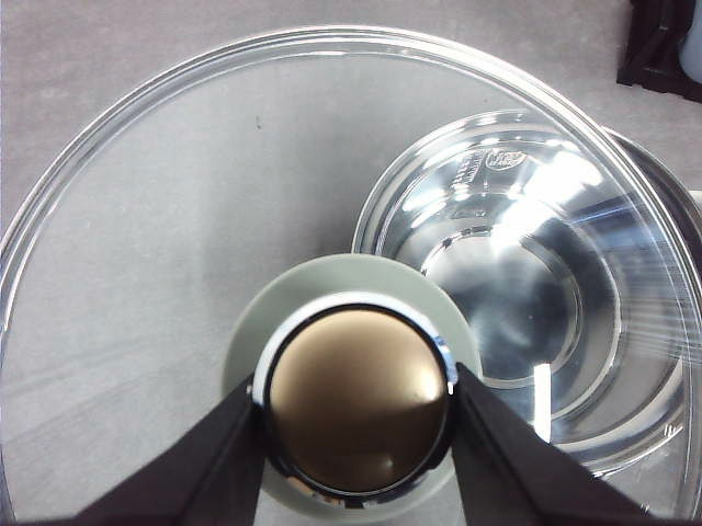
- Of the two, point (527, 339) and point (480, 23), which one is farther back? Answer in a sentence.
- Point (480, 23) sits farther back.
- distance camera point (250, 168)
Answer in a sentence.
- It's 503 mm away.
- Quick one: depth of point (501, 313)? Tell me briefly.
- Approximately 429 mm.
- Please estimate how far point (250, 168) lies from point (17, 469). Tell me briefly.
- Straight line: 334 mm.
- Is point (686, 464) less than 97 mm out from the lens?
- No
- What's the depth of point (17, 469) in this frame? Tell me briefly.
- About 419 mm from the camera.
- what depth is point (154, 272) at
Tell me briefly.
- 472 mm from the camera.
- What's the length of the vector from point (527, 339) to point (154, 272)? Tell me briefly.
- Straight line: 344 mm.
